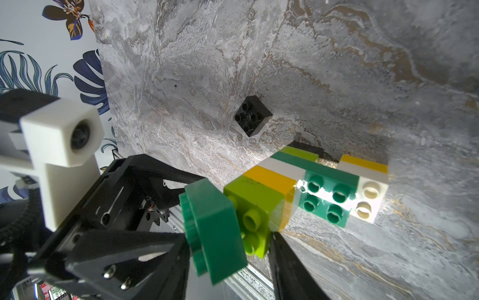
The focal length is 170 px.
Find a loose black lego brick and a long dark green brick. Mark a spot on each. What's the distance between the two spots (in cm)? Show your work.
Loose black lego brick: at (252, 119), depth ~ 18.8 cm
Long dark green brick: at (215, 231), depth ~ 8.0 cm
Offset across the image ~ 7.3 cm
Depth offset = 18.8 - 8.0 = 10.8 cm
Distance = sqrt(offset across the image**2 + depth offset**2) = sqrt(7.3**2 + 10.8**2) = 13.0 cm
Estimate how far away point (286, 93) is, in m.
0.179
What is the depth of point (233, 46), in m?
0.207
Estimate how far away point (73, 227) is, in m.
0.118
